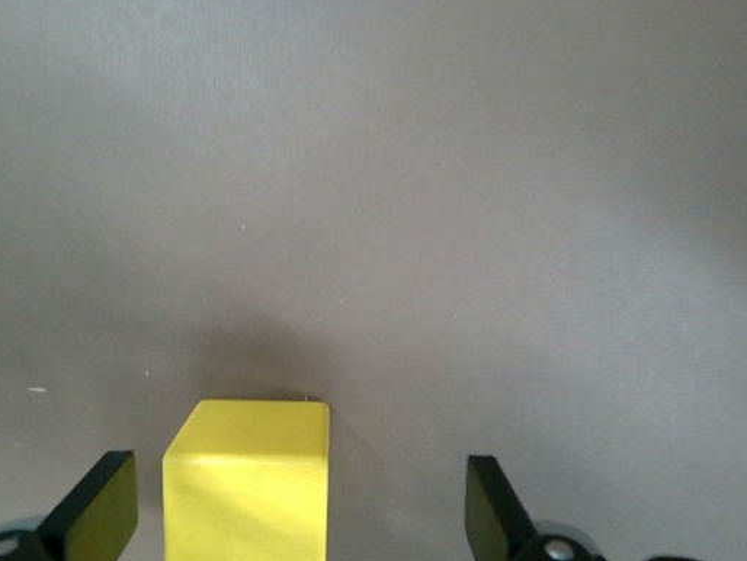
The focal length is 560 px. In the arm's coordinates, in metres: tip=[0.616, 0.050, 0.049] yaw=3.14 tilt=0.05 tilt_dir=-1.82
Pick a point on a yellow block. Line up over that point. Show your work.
Yellow block: pixel (246, 502)
Where the gripper would land: (306, 470)
Error right in the picture: about -0.018 m
Error up in the picture: about -0.010 m
Picture right, in the arm's axes = (cos(yaw), sin(yaw)) = (cos(3.14), sin(3.14)) = (-1.000, 0.002)
Picture up, in the arm's axes = (-sin(yaw), cos(yaw)) = (-0.002, -1.000)
Move = error right * picture right + error up * picture up = -0.018 * (-1.000, 0.002) + (-0.010) * (-0.002, -1.000) = (0.018, 0.010) m
Goal = tip + move = (0.616, 0.050) + (0.018, 0.010) = (0.634, 0.060) m
Distance to move = sqrt(0.018^2 + 0.010^2) = 0.021 m
Lined up to begin with (within 0.02 m)? 0.021 >= 0.02, so no
